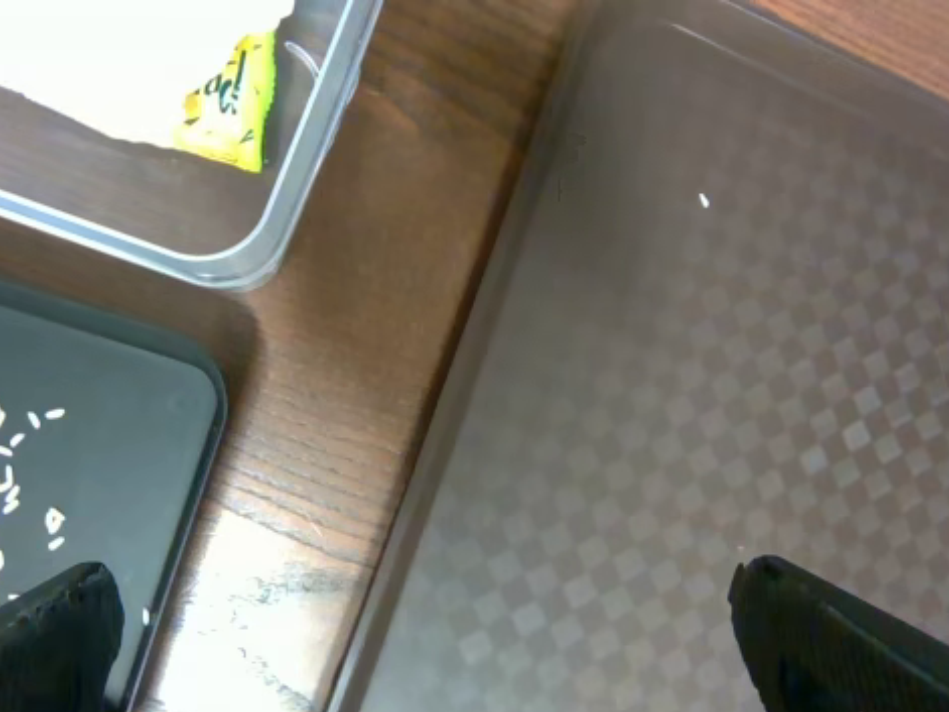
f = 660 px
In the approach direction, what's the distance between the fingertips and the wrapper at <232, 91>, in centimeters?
19.1 centimeters forward.
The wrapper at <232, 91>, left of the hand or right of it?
Should be left.
